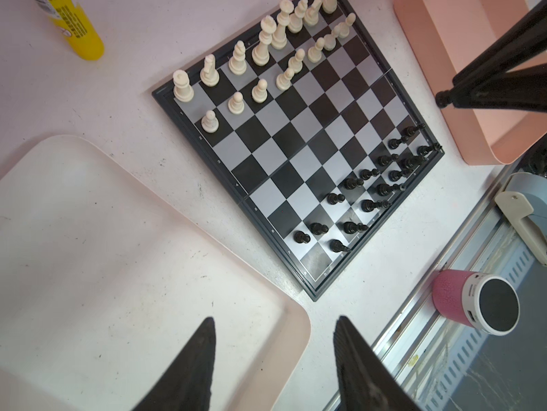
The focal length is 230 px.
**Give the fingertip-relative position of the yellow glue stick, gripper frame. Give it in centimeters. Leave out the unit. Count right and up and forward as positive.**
(-16.2, 11.3, 17.9)

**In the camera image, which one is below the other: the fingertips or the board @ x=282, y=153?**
The fingertips.

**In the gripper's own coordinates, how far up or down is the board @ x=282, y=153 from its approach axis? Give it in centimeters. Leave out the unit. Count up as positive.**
2.3

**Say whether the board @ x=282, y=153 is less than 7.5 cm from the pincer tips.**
No.

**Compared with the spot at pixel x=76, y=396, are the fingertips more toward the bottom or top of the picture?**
Top.

